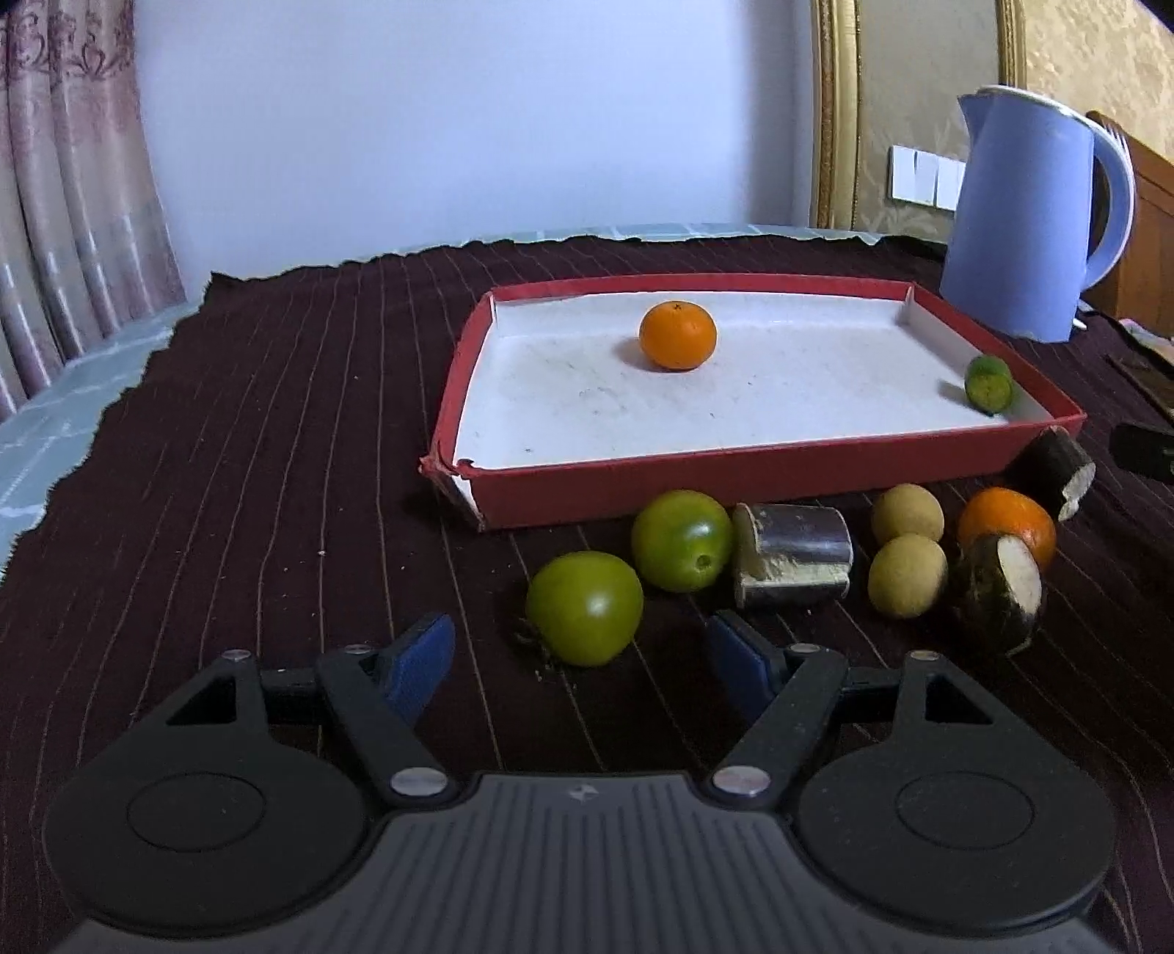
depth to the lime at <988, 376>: 9.5 inches
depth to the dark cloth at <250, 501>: 8.9 inches
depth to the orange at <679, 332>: 11.1 inches
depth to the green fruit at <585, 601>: 5.7 inches
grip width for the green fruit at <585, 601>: 1.3 inches
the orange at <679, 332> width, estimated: 1.7 inches
